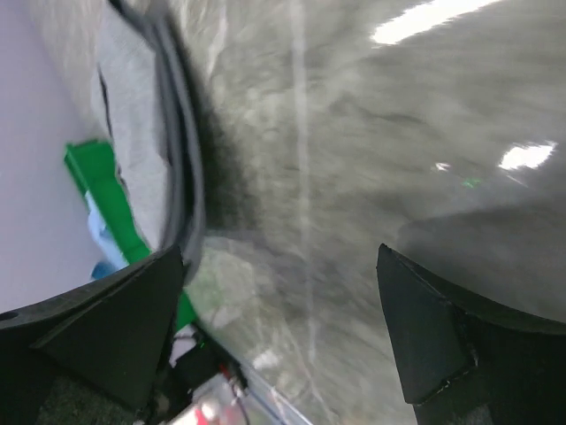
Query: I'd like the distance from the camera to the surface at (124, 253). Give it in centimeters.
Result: 55.2
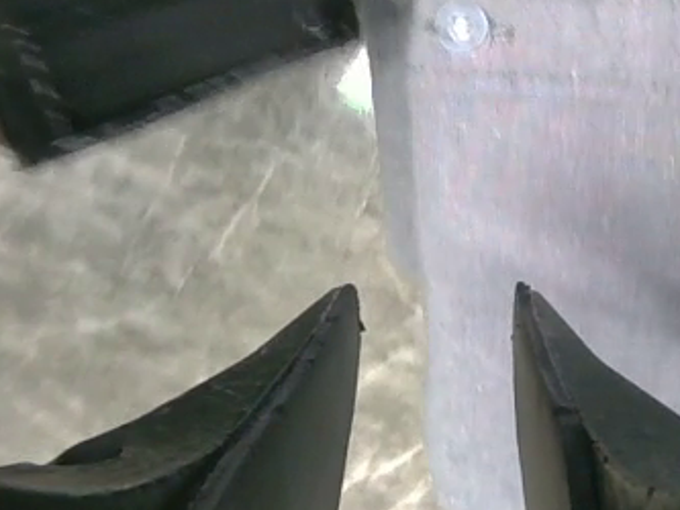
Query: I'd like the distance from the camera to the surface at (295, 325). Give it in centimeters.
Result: 12.4
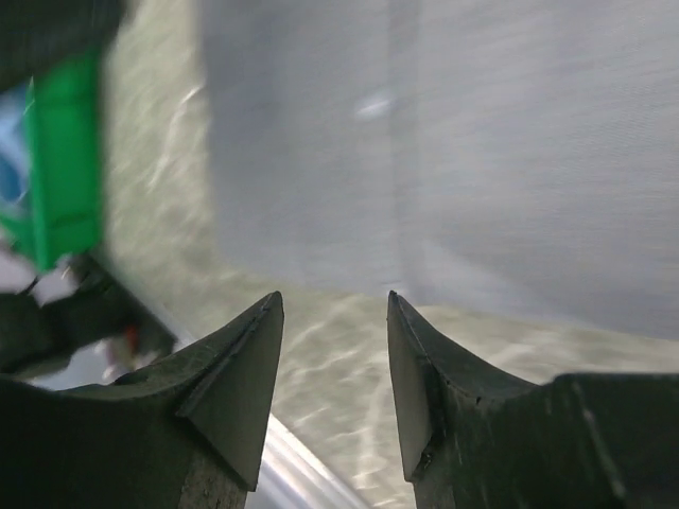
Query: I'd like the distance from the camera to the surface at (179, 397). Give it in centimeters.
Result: 6.3
